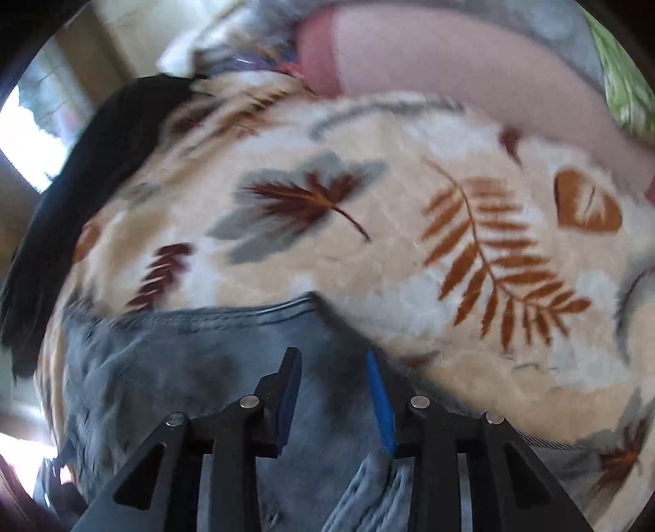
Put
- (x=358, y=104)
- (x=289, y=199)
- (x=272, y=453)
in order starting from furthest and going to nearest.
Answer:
(x=358, y=104)
(x=289, y=199)
(x=272, y=453)

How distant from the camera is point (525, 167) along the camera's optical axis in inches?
7.04

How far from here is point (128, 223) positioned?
208mm

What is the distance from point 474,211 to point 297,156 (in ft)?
0.582

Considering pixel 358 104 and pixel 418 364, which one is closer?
pixel 418 364

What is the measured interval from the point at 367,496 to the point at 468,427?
0.070 m

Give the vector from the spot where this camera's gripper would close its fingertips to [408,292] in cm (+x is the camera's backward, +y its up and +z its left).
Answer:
(-2.0, 3.3, -4.6)

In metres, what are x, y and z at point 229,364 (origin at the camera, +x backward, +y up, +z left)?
(-0.139, -0.047, 0.062)

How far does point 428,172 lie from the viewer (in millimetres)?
191

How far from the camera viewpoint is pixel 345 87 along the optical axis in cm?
31.4

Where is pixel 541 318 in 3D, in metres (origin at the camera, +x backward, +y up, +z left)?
(-0.121, -0.020, -0.138)

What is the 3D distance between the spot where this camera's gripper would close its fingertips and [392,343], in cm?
3.5

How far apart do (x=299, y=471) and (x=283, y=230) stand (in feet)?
0.534

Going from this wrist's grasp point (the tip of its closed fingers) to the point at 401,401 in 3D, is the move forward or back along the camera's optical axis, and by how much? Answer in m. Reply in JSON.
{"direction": "back", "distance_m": 0.051}

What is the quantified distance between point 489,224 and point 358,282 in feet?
0.365

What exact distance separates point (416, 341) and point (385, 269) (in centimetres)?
5.1

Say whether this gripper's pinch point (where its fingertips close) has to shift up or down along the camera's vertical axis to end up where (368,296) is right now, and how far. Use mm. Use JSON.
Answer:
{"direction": "up", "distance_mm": 31}

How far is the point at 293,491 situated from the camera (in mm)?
99

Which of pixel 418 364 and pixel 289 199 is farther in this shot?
pixel 289 199

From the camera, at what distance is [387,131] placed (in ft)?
0.750

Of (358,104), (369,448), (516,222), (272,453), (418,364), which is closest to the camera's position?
(272,453)

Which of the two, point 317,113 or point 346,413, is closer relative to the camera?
point 346,413

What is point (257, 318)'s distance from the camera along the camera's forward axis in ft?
0.478

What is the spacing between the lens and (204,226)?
0.682 feet

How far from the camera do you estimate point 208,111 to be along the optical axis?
0.333m

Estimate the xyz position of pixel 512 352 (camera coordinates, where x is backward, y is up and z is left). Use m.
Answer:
(-0.118, -0.039, -0.108)

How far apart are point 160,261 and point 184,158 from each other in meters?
0.165
